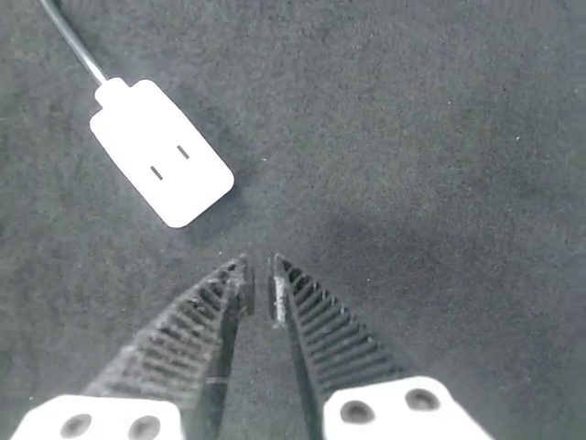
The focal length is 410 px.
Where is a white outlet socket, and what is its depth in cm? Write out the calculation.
Location: (160, 166)
Edge pixels: (56, 26), (207, 208)
Apparent span = √((207 − 56)² + (208 − 26)²) = 236 px
Actual span ≈ 9.3 cm
Depth = focal length × actual span / apparent span = 410 × 9.3 / 236 = 16.2 cm
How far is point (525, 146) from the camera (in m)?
0.190
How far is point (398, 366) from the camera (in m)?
0.090
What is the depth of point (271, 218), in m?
0.176
